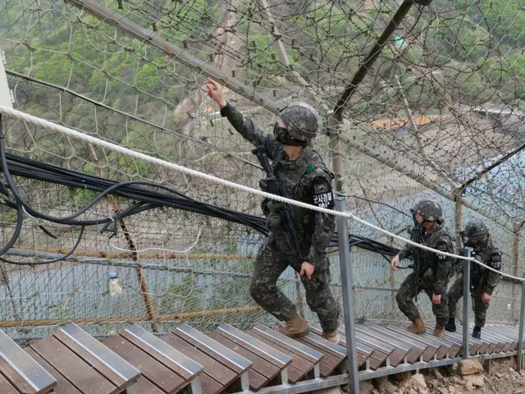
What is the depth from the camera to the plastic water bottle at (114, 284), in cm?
338.5
